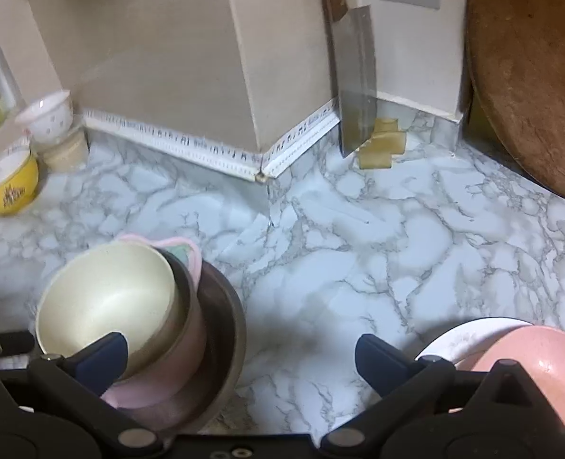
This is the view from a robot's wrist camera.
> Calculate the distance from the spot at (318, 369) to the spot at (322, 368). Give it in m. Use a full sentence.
The actual distance between the spot at (318, 369) and the spot at (322, 368) is close to 0.004 m.
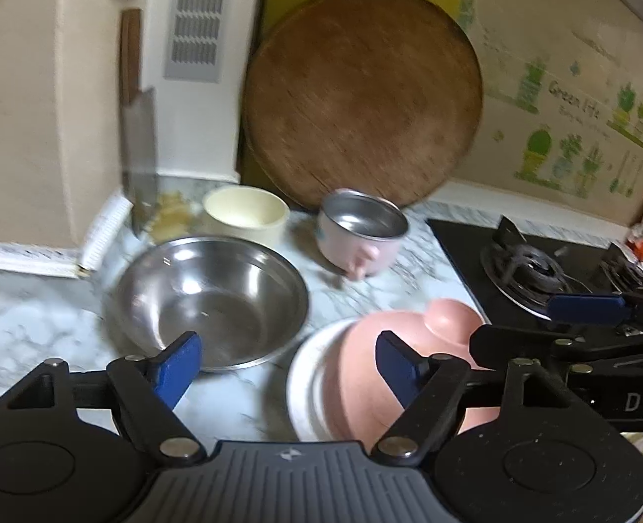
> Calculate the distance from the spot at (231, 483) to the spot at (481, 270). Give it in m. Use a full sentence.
The actual distance between the spot at (231, 483) and the spot at (481, 270) is close to 0.601 m.
